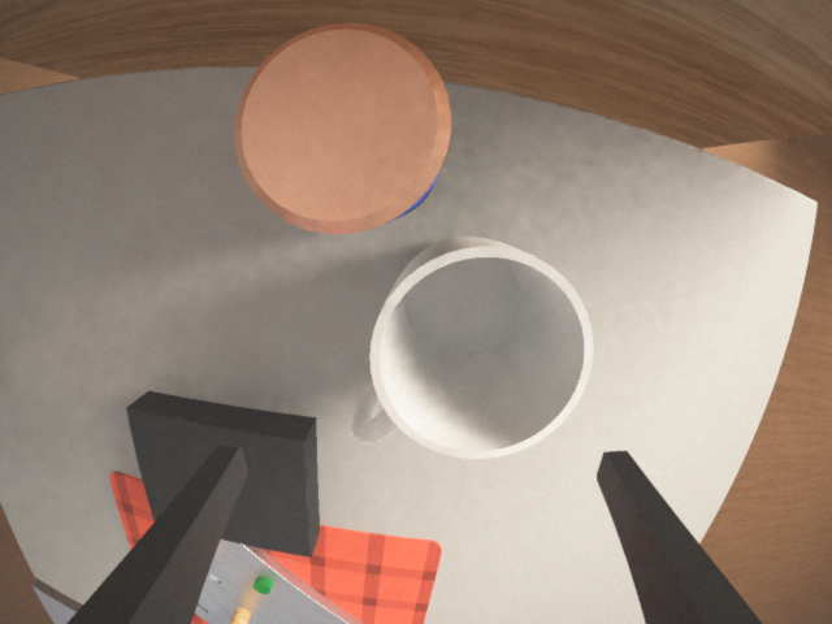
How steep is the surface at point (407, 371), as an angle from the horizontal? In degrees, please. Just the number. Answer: 88
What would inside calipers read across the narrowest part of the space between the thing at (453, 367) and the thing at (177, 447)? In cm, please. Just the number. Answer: 5
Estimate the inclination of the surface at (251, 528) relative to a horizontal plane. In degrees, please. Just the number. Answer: 0
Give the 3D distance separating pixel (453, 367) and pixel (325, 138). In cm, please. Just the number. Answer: 15
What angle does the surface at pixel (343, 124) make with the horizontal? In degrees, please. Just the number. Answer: 0
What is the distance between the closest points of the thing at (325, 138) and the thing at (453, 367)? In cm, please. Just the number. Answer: 2
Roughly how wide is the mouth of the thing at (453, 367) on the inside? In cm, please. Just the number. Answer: 7
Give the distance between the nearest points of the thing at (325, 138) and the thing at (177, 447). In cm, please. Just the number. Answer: 13
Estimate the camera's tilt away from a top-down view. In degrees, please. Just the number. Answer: 14
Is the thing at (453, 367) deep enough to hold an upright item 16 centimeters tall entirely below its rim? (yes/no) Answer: No
